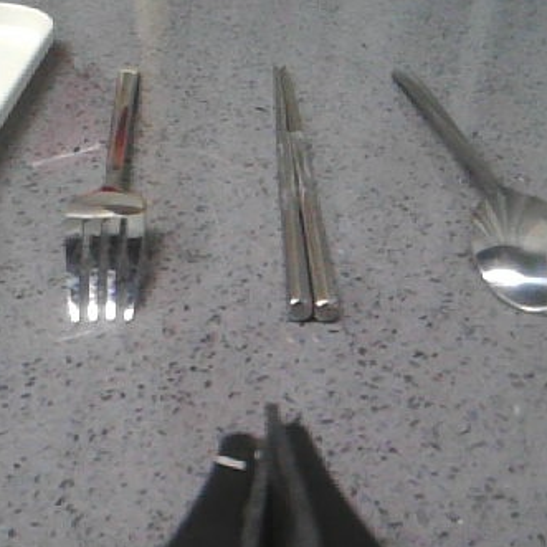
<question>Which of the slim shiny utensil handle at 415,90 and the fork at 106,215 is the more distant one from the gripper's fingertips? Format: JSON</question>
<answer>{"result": "slim shiny utensil handle"}</answer>
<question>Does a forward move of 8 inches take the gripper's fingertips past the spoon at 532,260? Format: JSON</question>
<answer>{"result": true}</answer>
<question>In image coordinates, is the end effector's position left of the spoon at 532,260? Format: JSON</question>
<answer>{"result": true}</answer>
